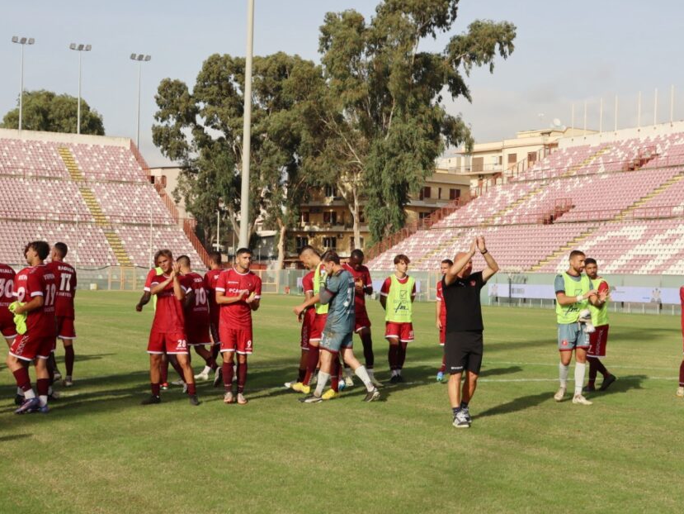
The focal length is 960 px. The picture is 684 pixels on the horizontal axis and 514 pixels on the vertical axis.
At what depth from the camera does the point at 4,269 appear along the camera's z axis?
13.2 metres

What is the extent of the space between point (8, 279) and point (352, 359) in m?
4.94

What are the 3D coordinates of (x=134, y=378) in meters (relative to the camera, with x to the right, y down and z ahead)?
(-3.43, 1.99, 15.77)

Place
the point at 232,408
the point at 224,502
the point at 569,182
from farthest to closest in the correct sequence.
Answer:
the point at 569,182, the point at 232,408, the point at 224,502

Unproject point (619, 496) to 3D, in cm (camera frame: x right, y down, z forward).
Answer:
(232, 200, 810)

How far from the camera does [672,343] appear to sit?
2597cm

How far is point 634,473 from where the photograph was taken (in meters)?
9.01

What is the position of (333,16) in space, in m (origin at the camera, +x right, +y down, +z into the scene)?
(-0.61, -17.50, 70.27)

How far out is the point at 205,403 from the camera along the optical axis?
1319 cm

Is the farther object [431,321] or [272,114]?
[272,114]

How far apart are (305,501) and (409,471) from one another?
149 cm

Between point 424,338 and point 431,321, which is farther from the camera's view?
point 431,321

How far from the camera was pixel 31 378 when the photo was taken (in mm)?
15563

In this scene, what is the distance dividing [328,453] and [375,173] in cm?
5981

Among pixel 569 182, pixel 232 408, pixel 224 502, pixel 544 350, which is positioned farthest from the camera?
pixel 569 182

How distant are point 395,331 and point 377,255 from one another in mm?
53224

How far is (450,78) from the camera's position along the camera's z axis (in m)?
68.6

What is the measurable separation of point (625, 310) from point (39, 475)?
40192mm

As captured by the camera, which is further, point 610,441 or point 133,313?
point 133,313

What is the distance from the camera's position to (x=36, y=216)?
70.0 metres

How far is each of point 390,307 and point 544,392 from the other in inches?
112

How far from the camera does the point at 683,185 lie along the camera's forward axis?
191ft

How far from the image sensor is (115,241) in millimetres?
70327
